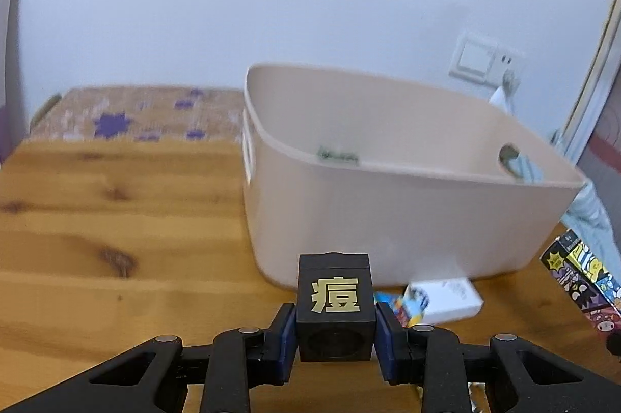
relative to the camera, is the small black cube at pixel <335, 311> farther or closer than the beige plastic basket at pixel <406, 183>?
Closer.
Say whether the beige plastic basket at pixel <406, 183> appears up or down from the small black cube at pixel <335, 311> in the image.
Up.
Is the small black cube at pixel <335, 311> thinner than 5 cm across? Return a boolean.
True
